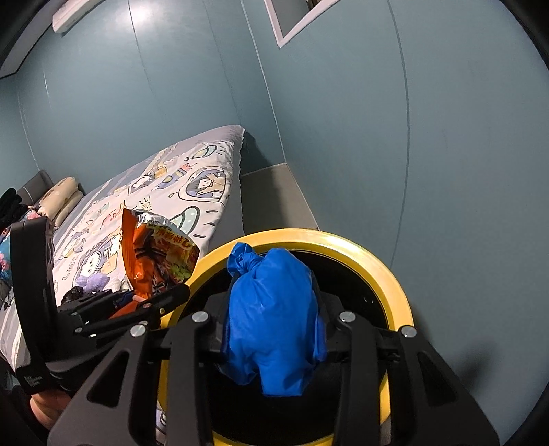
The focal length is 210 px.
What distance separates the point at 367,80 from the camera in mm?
239

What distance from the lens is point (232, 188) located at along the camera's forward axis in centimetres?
71.7

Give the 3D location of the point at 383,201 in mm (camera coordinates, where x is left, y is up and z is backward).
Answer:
(-191, 38, -333)

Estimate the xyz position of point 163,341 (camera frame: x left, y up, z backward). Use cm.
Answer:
(4.5, -4.8, -6.7)

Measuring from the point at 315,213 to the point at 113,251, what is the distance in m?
0.914

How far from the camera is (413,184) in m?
0.229

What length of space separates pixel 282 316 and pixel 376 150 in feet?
1.031

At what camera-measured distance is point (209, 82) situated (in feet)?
4.167

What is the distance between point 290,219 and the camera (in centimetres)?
118.2

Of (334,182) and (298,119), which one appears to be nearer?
(334,182)

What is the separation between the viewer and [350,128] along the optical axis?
14.48 inches

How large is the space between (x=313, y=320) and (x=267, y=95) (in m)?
1.660

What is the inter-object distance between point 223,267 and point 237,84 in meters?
1.527

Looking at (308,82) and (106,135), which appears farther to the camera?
(106,135)

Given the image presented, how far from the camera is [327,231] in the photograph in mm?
895

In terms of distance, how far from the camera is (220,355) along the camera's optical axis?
6.8 centimetres

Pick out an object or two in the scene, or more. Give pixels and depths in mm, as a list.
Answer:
- orange wrappers [161, 254]: 163 mm
- knotted blue plastic bag [275, 309]: 86 mm

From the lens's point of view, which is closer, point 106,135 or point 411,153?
point 411,153
